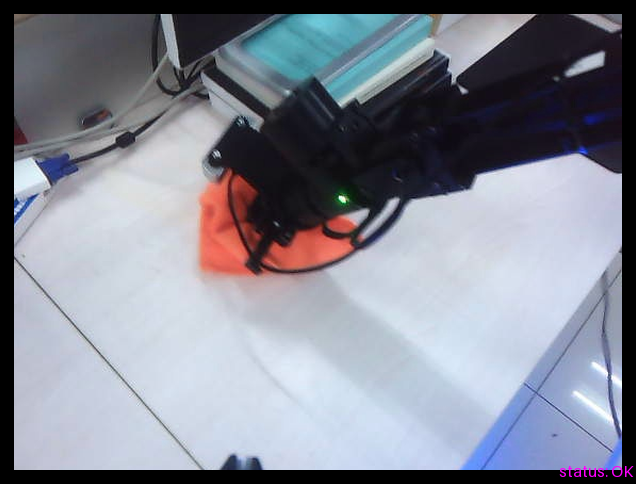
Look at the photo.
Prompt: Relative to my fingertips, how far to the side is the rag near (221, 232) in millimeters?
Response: left: 67mm

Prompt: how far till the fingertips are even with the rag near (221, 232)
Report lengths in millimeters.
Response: 394mm

